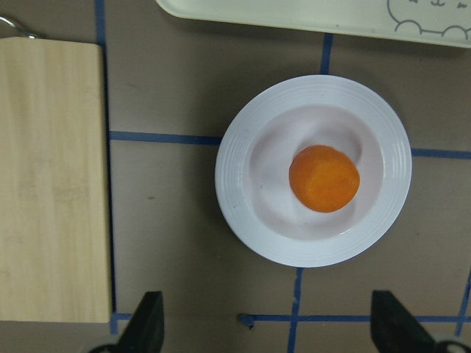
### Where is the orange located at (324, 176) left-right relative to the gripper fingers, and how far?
right by 7.3 centimetres

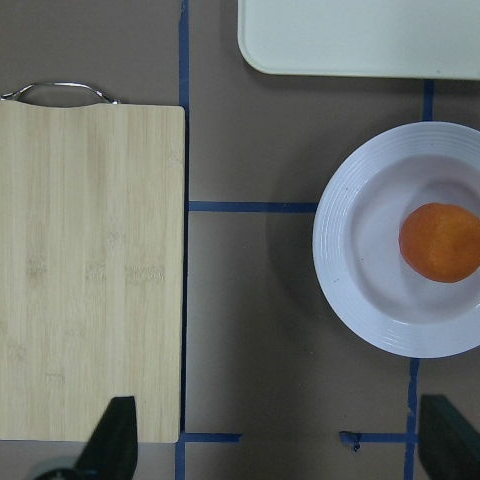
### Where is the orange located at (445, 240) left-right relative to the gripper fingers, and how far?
right by 16.3 centimetres

